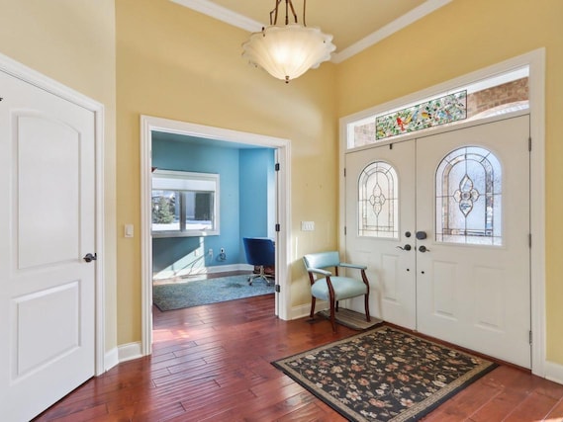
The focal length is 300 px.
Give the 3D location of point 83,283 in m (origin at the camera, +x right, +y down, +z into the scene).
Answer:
(-1.57, 0.57, 2.29)

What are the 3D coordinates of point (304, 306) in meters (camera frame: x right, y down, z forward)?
(0.29, 1.25, 3.89)

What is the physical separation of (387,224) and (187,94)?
2685 millimetres

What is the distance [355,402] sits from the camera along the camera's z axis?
2093 mm

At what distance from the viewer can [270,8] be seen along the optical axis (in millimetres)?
3154

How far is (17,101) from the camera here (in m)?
1.78

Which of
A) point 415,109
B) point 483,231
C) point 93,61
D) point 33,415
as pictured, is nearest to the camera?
point 33,415

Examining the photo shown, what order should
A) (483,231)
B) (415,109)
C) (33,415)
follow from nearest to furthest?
(33,415)
(483,231)
(415,109)

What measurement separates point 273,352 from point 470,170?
2.56 meters

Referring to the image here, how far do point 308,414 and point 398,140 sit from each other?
2.87 meters

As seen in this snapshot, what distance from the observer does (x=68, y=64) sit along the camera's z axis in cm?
214

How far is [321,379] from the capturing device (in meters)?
2.37

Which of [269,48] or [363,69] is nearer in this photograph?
[269,48]

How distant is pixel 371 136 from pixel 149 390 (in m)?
3.56

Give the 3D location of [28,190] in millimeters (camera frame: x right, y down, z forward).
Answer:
(-1639, -135, 1851)

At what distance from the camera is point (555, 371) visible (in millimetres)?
2408

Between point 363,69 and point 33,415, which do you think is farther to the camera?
point 363,69

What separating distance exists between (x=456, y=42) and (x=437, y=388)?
313cm

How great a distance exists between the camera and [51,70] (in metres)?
2.00

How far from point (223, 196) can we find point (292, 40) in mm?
5170

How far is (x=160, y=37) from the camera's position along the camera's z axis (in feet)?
9.38

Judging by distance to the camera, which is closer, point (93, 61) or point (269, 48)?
point (269, 48)

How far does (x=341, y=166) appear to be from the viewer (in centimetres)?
413
